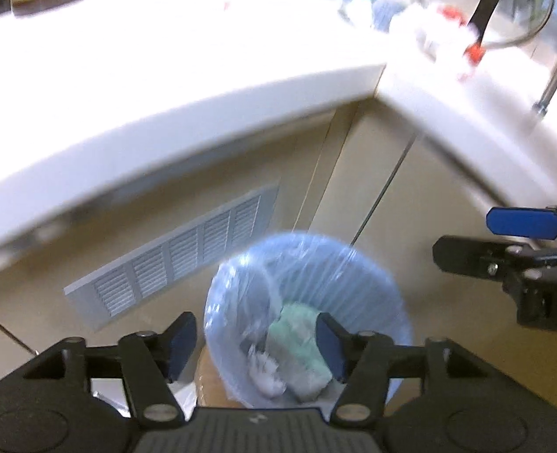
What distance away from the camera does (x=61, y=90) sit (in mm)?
149

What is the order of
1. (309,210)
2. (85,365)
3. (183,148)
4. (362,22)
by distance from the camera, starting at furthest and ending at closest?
(309,210), (362,22), (183,148), (85,365)

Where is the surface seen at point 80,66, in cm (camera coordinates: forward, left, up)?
(17.0, 12.9, 10.9)

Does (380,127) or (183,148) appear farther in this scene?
(380,127)

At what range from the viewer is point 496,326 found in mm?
298

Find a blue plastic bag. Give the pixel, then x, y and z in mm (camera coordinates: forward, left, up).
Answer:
(306, 269), at (441, -38, -58)

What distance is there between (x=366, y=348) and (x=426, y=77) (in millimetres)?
265

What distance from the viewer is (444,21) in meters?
0.28

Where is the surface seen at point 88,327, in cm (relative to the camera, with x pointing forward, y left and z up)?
(26.3, 18.0, -9.5)

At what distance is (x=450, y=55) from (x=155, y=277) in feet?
1.22

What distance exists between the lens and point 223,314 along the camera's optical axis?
1.109 ft

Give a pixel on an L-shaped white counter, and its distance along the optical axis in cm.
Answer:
[134,106], 14.6 cm

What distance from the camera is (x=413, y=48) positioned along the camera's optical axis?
0.32 meters

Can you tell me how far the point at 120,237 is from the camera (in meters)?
0.22

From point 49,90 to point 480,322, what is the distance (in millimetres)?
449

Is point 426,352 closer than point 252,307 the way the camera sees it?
Yes

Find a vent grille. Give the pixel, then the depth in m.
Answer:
(178, 255), 0.293 m

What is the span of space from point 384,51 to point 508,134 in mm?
143

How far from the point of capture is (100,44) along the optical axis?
0.20 meters

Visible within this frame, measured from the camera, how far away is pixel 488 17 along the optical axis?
0.44m
